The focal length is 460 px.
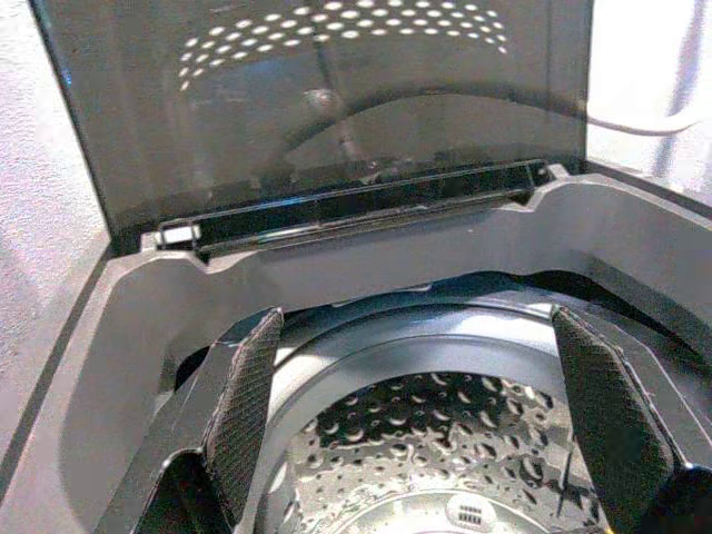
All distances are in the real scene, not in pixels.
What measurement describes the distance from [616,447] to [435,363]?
1.477 ft

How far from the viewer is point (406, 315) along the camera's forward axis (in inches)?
19.46

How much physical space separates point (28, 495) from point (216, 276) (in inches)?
7.99

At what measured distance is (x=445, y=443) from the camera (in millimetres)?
637

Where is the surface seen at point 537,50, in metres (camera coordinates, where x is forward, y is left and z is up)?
(0.392, -0.158, 0.189)

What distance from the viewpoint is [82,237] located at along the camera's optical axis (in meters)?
0.524

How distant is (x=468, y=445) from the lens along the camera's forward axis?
2.049 feet

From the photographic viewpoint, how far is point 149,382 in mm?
285

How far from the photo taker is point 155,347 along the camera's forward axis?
0.310m

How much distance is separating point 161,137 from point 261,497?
1.105 feet

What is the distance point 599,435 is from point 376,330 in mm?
411

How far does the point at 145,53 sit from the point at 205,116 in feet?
0.184

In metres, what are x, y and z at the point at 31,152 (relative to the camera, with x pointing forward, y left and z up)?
(0.479, 0.350, 0.121)

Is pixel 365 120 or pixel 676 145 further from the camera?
pixel 676 145

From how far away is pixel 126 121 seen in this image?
1.083ft

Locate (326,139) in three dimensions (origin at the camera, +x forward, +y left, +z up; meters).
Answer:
(0.382, 0.027, 0.107)

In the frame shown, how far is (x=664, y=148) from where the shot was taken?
671mm

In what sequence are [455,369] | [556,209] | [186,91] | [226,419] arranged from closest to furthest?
[226,419] < [186,91] < [556,209] < [455,369]

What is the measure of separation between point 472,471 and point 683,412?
644 mm

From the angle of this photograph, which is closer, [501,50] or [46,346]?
[46,346]

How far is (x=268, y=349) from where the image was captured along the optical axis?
9.9cm

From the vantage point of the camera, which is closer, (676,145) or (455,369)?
(455,369)

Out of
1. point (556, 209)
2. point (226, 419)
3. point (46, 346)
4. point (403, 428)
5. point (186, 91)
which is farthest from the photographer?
point (403, 428)
